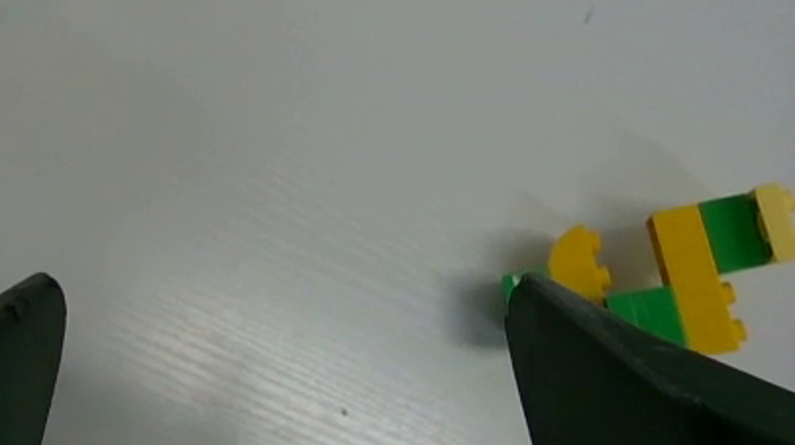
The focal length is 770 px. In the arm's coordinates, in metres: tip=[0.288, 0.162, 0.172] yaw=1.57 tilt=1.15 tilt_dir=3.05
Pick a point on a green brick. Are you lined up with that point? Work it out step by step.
Green brick: at (731, 220)
Going straight down, the gripper lands at: (204, 357)
Error right in the image ≈ 0.215 m
Error up in the image ≈ 0.052 m
Image right, in the arm's axes = (cos(yaw), sin(yaw)) = (cos(1.57), sin(1.57)) = (0.001, 1.000)
Image up, in the arm's axes = (-sin(yaw), cos(yaw)) = (-1.000, 0.001)
Move = error right × image right + error up × image up = 0.215 × (0.001, 1.000) + 0.052 × (-1.000, 0.001) = (-0.052, 0.215) m
Goal = tip + move = (0.288, 0.162) + (-0.052, 0.215) = (0.236, 0.377) m
Distance to move = √((-0.052)² + 0.215²) = 0.221 m
Lined up (within 0.02 m)? 0.221 ≥ 0.02, so no
